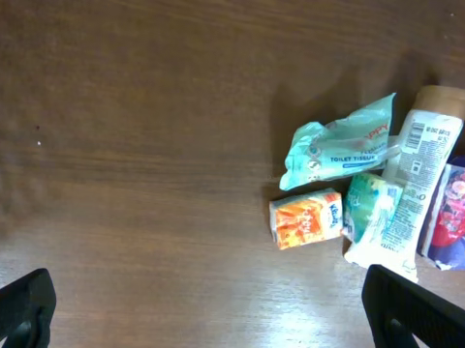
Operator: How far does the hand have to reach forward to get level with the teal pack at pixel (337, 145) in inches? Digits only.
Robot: 9
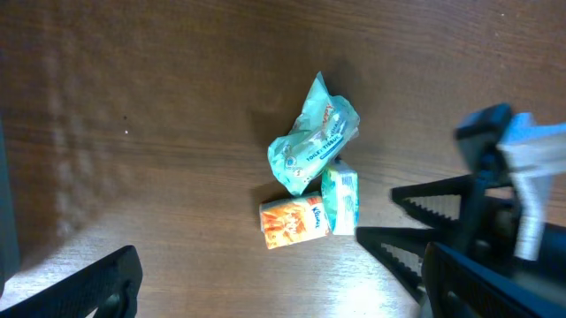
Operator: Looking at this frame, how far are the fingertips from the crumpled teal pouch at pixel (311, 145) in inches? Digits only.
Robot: 8
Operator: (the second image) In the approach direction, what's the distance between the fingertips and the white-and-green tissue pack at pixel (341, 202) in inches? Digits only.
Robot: 7
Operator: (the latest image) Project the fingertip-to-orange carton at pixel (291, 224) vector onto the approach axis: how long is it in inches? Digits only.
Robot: 8
